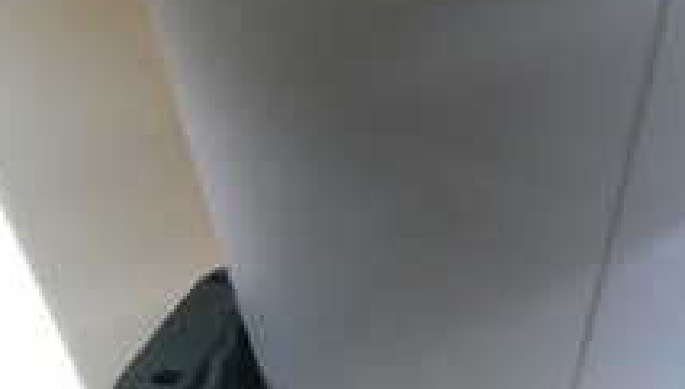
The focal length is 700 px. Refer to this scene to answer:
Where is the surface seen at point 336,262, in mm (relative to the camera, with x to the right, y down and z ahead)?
(0, 5, 55)

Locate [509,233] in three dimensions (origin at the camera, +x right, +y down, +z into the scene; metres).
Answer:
(0.012, 0.003, 0.048)

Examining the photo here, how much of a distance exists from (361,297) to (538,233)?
15 millimetres

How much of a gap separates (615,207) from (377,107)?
1.8 cm

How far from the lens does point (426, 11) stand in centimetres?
4.1

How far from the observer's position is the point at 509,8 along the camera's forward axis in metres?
0.040

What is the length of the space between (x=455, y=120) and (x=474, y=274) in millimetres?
13

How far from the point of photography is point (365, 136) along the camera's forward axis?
0.154ft

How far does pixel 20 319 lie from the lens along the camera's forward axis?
0.258 meters

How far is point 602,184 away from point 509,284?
0.034ft

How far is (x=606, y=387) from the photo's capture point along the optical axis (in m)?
0.059

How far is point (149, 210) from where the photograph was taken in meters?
0.121

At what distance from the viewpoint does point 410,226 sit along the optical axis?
50 mm

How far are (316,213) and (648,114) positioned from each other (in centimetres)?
2.4

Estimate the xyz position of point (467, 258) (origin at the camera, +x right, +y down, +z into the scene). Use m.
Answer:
(0.009, 0.005, 0.050)

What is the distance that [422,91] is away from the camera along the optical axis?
0.143ft

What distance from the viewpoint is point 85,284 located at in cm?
12.4
